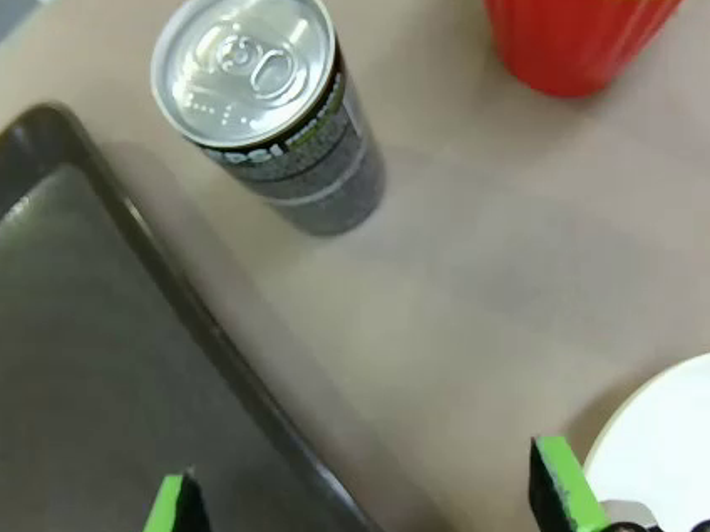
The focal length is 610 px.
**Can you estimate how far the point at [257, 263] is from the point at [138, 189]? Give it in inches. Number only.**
2.7

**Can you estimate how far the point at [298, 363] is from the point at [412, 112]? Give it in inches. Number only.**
4.6

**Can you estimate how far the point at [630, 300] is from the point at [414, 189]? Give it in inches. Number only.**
4.0

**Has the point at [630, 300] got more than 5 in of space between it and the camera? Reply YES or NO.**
YES

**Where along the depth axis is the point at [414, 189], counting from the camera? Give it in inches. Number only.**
9.9

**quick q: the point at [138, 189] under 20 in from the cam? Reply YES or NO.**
YES

